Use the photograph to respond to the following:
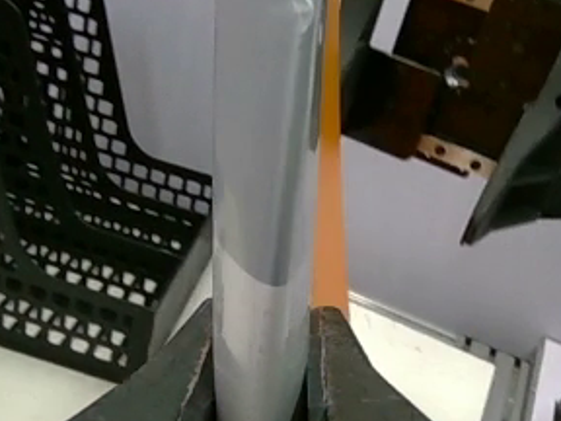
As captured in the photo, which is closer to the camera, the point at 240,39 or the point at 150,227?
the point at 240,39

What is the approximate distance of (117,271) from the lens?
0.787 meters

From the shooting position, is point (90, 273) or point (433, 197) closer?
point (90, 273)

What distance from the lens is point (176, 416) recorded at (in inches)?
3.51

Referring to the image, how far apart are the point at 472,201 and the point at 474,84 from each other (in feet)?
1.546

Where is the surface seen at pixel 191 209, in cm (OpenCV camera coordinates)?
(-9.5, -0.1, 83.3)

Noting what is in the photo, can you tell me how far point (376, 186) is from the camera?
2.848 feet

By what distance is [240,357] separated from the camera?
10.3 cm

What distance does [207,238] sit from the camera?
77.2cm

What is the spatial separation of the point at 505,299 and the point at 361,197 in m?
0.202

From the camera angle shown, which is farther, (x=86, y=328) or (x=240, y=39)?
(x=86, y=328)

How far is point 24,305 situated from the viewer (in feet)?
2.188

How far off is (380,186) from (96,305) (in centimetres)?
36.7

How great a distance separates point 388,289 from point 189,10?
0.395m

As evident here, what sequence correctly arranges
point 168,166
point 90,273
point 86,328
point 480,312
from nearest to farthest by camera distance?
point 86,328 < point 90,273 < point 168,166 < point 480,312

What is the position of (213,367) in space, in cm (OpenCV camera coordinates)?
(-0.9, 2.2, 10.6)

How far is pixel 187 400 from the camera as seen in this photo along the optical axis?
9.5 cm

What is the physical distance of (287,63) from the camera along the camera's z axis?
0.094 metres

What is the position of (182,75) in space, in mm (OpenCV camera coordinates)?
(-115, -158, 906)

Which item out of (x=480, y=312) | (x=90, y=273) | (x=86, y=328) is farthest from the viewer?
(x=480, y=312)

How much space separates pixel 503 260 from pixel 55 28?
528 millimetres

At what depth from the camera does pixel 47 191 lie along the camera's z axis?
75.6 centimetres

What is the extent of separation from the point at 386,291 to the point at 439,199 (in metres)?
0.133
